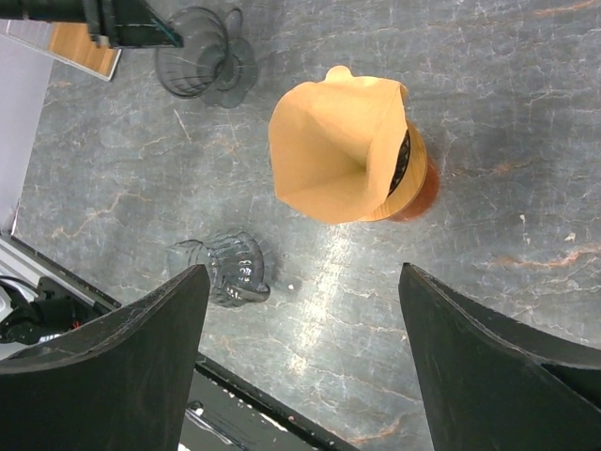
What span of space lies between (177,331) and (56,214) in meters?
0.785

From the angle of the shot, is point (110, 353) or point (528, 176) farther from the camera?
point (528, 176)

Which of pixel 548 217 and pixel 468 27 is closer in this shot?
pixel 548 217

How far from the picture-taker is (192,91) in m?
0.471

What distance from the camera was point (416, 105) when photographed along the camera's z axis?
1.568 ft

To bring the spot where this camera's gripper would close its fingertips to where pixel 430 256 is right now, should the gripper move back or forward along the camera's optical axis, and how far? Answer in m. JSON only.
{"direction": "forward", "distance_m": 0.314}

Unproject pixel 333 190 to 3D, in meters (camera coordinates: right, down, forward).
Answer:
(0.027, -0.029, 0.329)

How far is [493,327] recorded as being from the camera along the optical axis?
0.087 meters

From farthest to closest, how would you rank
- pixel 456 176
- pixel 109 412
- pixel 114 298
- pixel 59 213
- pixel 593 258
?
pixel 59 213 > pixel 114 298 > pixel 456 176 > pixel 593 258 > pixel 109 412

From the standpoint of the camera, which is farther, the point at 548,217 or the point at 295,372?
the point at 295,372

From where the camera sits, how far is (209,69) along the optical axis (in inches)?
17.69

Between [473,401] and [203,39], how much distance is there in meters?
0.497

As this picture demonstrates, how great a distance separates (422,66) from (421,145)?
190mm

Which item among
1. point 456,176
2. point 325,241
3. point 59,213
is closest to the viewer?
point 456,176

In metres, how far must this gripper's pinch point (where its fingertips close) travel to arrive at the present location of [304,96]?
0.187

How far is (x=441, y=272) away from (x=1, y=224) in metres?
0.904

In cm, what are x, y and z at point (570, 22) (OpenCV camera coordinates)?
(28.0, -21.1, 41.0)

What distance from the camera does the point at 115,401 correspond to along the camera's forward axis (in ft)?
0.257

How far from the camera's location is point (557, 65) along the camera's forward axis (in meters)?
0.414

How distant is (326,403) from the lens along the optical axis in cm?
51.2

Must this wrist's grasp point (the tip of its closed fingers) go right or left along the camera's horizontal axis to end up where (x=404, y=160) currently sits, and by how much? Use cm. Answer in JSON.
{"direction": "right", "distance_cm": 7.2}

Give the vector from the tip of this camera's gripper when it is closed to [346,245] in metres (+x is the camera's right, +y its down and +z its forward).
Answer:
(0.058, 0.007, 0.360)

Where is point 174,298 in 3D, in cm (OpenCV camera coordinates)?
(-3.5, 2.0, 11.2)

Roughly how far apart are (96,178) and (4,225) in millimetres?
314

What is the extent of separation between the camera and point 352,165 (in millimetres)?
361

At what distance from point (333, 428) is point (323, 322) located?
13.3 cm

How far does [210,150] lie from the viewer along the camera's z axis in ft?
2.007
